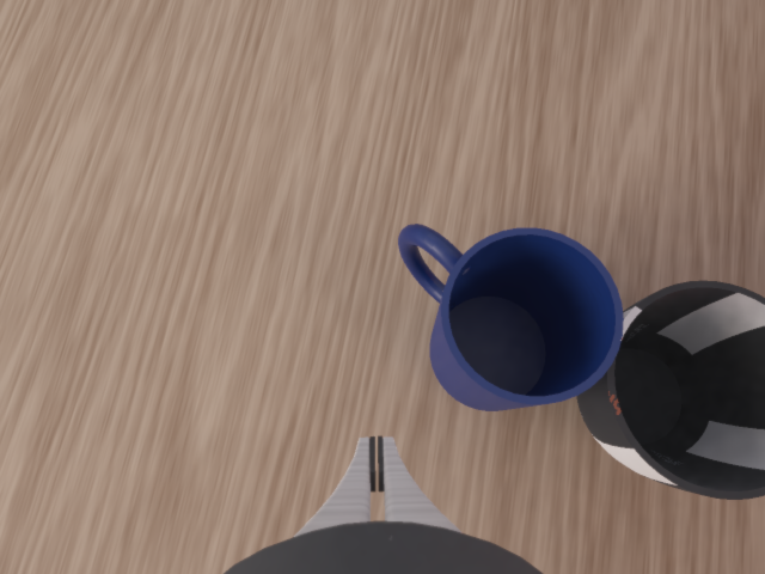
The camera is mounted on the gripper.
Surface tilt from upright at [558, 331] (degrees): 0°
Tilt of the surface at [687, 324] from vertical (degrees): 10°
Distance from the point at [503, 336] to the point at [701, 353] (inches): 4 inches
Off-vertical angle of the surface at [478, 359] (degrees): 90°
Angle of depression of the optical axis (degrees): 76°
